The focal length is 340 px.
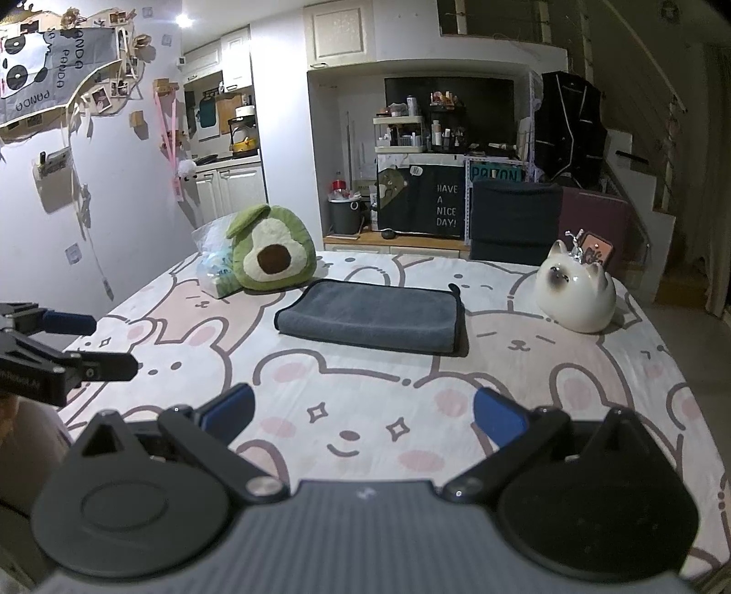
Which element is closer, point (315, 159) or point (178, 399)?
point (178, 399)

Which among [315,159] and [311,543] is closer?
[311,543]

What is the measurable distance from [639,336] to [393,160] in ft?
6.61

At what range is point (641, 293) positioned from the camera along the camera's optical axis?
1911mm

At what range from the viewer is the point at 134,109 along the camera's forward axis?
0.85 meters

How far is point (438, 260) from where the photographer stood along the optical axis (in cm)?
78.1

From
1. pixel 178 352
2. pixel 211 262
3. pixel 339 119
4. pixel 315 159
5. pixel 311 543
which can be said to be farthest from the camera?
pixel 339 119

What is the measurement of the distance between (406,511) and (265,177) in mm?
2625

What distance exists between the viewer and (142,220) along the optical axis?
40.64 inches

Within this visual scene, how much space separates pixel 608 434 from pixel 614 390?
1.431 feet

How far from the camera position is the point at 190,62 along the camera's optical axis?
2.01m

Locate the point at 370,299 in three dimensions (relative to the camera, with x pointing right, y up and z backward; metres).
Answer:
(0.009, 0.019, -0.623)

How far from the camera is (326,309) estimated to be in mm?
597

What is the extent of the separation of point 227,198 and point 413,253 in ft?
5.21

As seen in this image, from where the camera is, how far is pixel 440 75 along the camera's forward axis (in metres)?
1.98

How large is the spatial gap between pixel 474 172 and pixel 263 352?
1933 mm

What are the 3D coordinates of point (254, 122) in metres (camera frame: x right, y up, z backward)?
(-0.890, 1.510, -2.333)

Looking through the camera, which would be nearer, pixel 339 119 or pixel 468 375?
pixel 468 375

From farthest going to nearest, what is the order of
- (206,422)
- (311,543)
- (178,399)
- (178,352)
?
(178,352) > (178,399) > (206,422) > (311,543)

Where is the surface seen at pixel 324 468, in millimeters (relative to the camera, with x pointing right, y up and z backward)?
(-44, -169, -336)

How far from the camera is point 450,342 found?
0.47 metres

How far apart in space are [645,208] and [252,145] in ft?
9.46

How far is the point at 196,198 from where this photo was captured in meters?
1.30
